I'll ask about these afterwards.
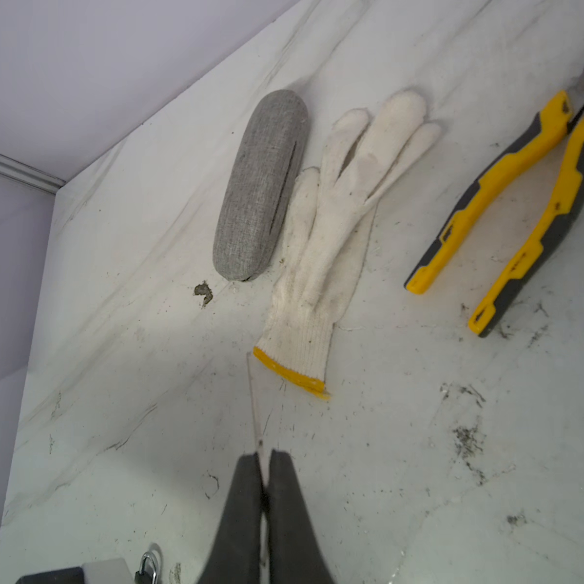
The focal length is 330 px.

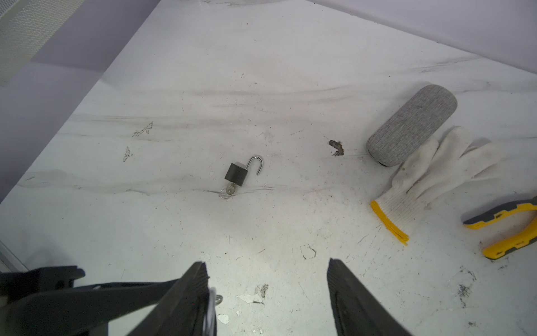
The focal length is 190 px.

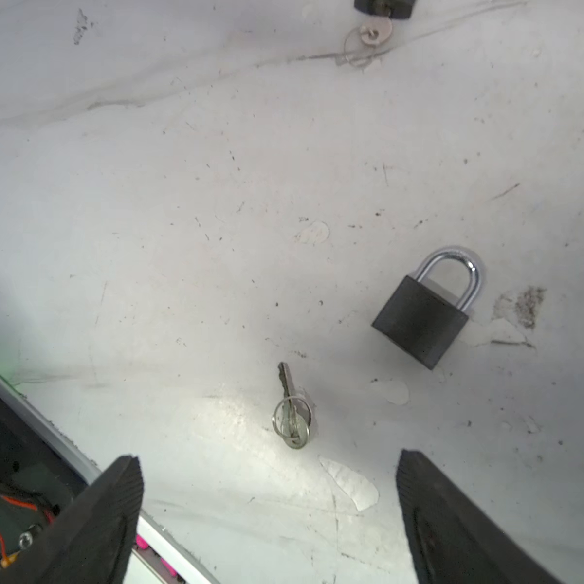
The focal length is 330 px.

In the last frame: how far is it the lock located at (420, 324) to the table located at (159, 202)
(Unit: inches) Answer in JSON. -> {"estimate_in": 6.5}
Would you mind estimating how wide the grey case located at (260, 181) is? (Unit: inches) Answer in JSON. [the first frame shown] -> {"estimate_in": 2.3}
